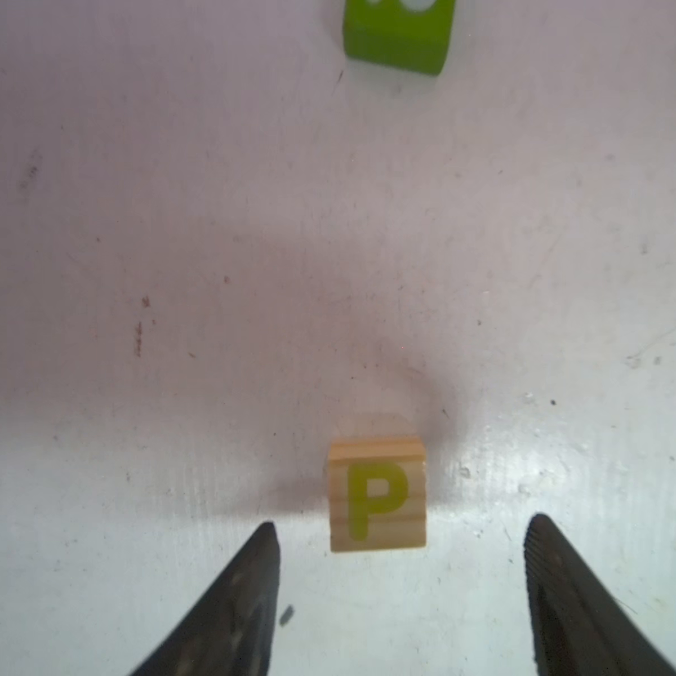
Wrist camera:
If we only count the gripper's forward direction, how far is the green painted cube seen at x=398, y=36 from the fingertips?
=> Only counting the approach direction, the green painted cube seen at x=398, y=36 is forward of the fingertip plane by 6.2 cm.
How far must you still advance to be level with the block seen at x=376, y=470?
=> Depth-wise, along the approach, the block seen at x=376, y=470 lies in front of the fingers by 2.1 cm.
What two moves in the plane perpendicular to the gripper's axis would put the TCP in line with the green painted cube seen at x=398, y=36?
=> To center the green painted cube seen at x=398, y=36 on the tool axis, the gripper moves 0.3 cm to the right and 10.9 cm up.
